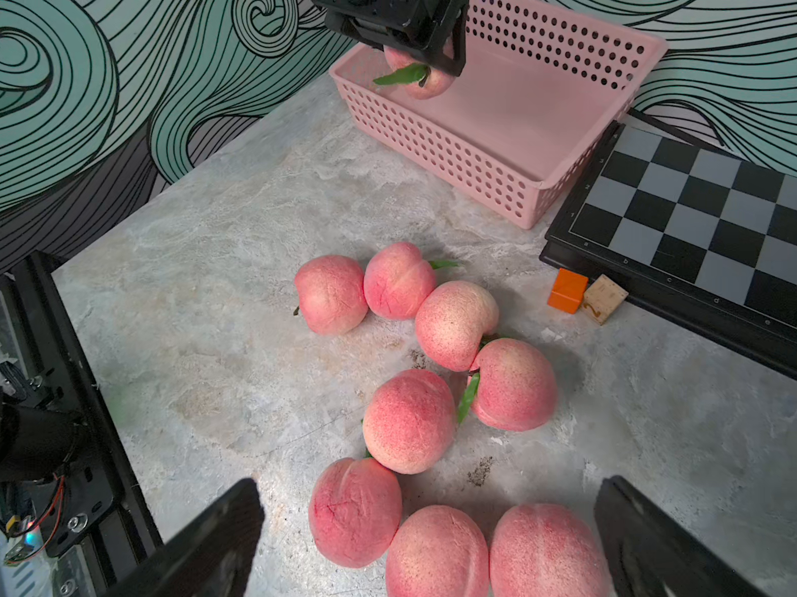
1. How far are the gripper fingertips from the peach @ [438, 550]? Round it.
I estimate 7 inches.
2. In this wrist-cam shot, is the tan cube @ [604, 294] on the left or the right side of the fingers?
Right, no doubt.
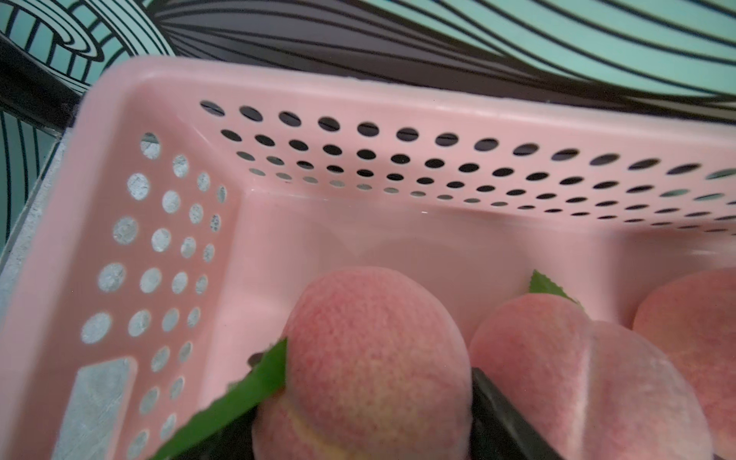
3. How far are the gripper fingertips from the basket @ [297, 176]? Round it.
I estimate 4 inches.
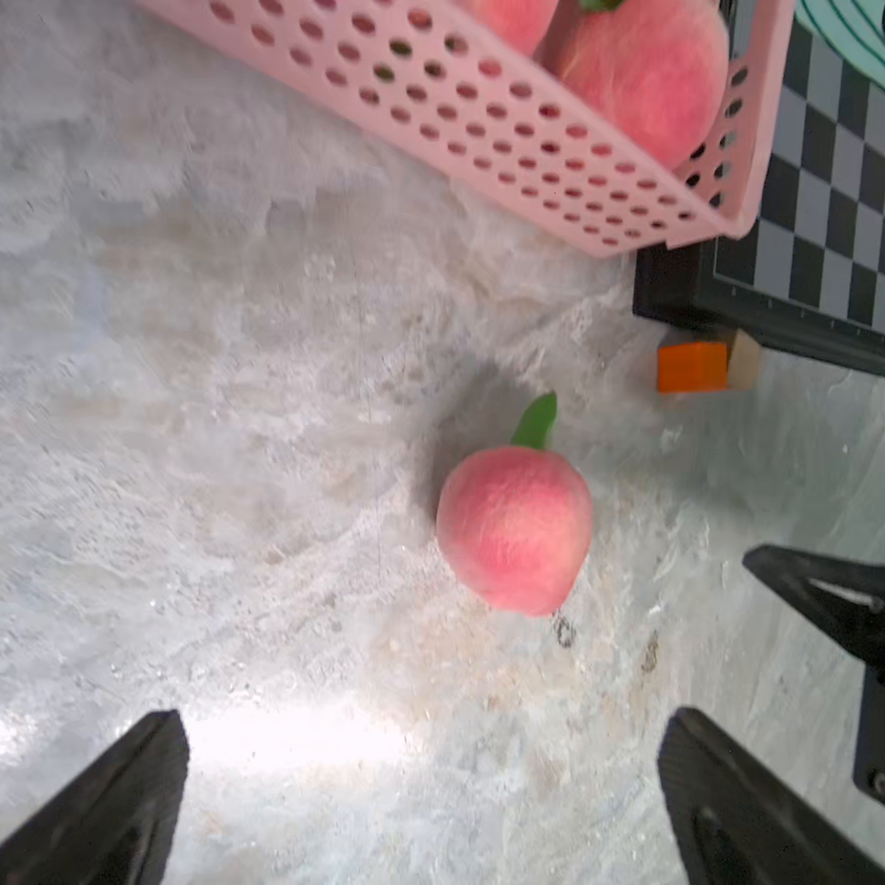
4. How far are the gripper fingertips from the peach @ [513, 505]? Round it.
I estimate 5 inches.
